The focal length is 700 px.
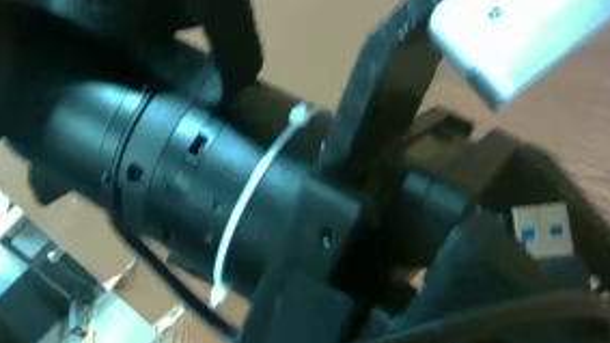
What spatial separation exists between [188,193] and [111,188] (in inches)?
0.94

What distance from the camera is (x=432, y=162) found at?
18.1 centimetres

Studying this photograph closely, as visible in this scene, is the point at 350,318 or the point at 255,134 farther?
the point at 255,134

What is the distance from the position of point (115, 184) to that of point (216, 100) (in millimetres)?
36

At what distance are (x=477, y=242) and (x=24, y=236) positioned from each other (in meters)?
3.723

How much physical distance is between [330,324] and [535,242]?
6.7 centimetres

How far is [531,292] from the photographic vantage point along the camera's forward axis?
0.149 metres

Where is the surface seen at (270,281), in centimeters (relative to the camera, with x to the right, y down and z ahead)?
(-0.8, 2.4, 15.6)

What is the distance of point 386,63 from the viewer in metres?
0.160

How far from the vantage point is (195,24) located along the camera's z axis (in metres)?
0.186

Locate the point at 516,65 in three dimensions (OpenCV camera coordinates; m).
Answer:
(0.040, -0.020, 0.151)

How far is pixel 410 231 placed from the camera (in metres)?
0.165

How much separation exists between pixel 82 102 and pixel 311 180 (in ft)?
0.241

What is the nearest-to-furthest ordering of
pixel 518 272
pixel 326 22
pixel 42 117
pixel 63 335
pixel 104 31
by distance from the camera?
pixel 518 272 → pixel 104 31 → pixel 42 117 → pixel 326 22 → pixel 63 335

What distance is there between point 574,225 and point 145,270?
0.854 metres

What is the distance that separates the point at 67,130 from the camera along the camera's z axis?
0.191 meters

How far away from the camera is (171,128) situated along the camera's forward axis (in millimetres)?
184

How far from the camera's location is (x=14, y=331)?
357.4 cm

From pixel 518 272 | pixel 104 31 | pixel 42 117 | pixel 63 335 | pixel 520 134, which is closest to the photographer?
pixel 518 272

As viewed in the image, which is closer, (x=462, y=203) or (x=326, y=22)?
(x=462, y=203)

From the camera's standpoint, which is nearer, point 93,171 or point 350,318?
point 350,318

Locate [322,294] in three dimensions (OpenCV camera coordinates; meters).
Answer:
(0.003, 0.027, 0.154)

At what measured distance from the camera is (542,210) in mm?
199
